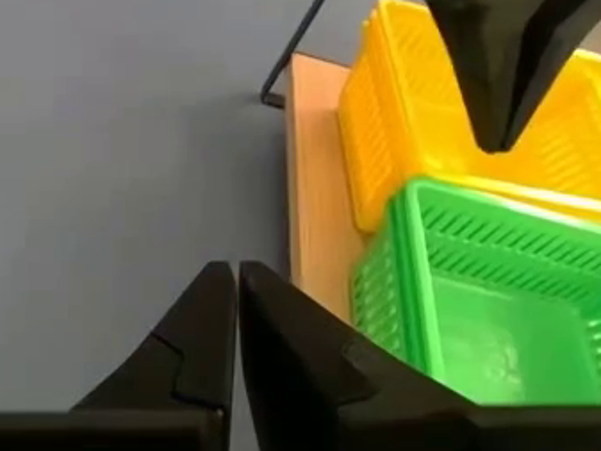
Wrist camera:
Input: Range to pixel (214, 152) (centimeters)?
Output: Around 35.6 cm
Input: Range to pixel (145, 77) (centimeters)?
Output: Around 35.9 cm
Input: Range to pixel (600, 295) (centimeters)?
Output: Around 32.9 cm
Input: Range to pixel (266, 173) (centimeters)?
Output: Around 36.6 cm
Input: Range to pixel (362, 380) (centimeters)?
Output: Around 6.8 cm
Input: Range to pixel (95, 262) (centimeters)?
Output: Around 28.6 cm
